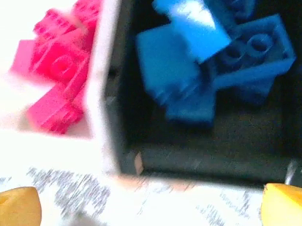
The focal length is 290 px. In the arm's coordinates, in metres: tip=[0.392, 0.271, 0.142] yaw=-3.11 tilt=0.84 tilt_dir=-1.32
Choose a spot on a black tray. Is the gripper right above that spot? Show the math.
Black tray: at (204, 168)
Where the gripper would land: (191, 201)
Gap right in the picture ≈ 0.014 m
Gap up in the picture ≈ 0.019 m
Picture right, in the arm's axes = (cos(yaw), sin(yaw)) = (cos(-3.11), sin(-3.11)) = (-1.000, -0.032)
Picture up, in the arm's axes = (-sin(yaw), cos(yaw)) = (0.032, -1.000)
Move = gap right × picture right + gap up × picture up = 0.014 × (-1.000, -0.032) + 0.019 × (0.032, -1.000) = (-0.013, -0.019) m
Goal = tip + move = (0.392, 0.271) + (-0.013, -0.019) = (0.379, 0.252) m
Length of the move = √((-0.013)² + (-0.019)²) = 0.023 m
Lined up (within 0.02 m)? 0.023 ≥ 0.02, so no
